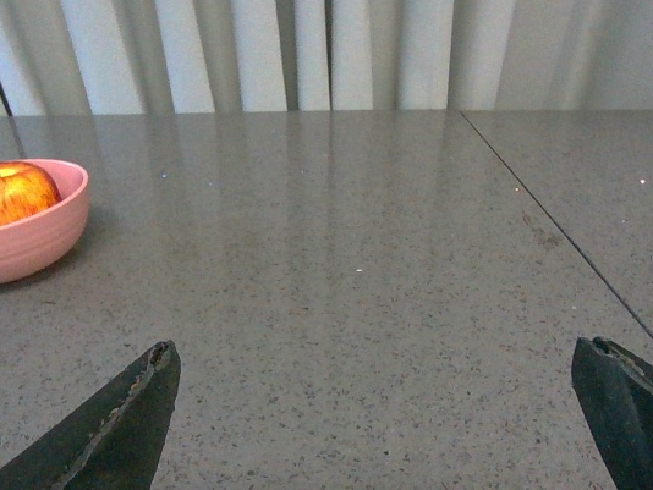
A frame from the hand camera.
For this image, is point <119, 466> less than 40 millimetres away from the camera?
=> No.
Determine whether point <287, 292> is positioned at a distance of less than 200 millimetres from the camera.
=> No.
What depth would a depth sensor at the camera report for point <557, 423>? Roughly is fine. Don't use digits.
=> Two hundred thirty-four millimetres.
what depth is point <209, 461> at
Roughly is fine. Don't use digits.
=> Two hundred eighteen millimetres.
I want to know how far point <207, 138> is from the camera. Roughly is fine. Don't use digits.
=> Six hundred nine millimetres.
